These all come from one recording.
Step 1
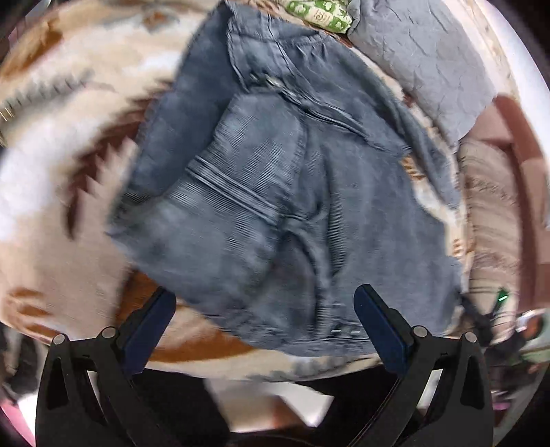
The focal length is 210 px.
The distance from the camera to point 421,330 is 6.1cm.
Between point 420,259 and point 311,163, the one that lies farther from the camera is point 420,259.
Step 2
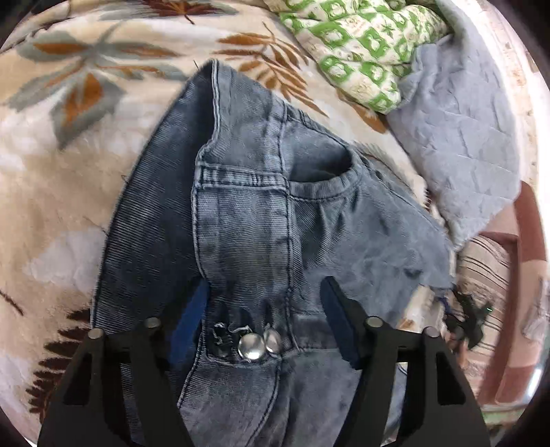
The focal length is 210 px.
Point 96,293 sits 8.2cm from the camera.
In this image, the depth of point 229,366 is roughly 10.4cm.
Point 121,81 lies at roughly 9.9cm from the camera.
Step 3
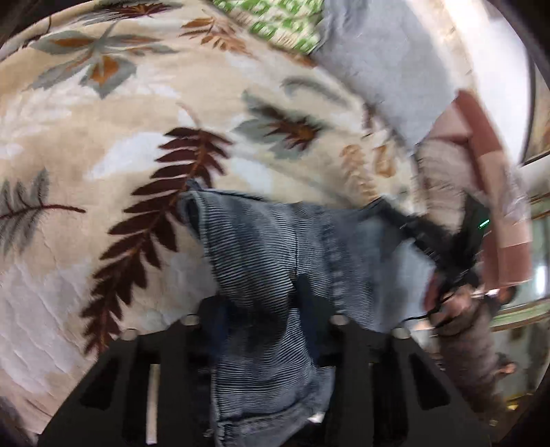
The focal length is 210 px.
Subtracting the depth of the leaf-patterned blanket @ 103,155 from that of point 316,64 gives 26.1cm.
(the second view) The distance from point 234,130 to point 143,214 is 7.0cm.
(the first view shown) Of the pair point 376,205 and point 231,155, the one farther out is point 376,205.
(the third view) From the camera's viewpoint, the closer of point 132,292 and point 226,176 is point 132,292.
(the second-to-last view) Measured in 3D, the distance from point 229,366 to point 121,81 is 20.3cm.
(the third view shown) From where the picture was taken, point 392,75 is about 37.7cm away.
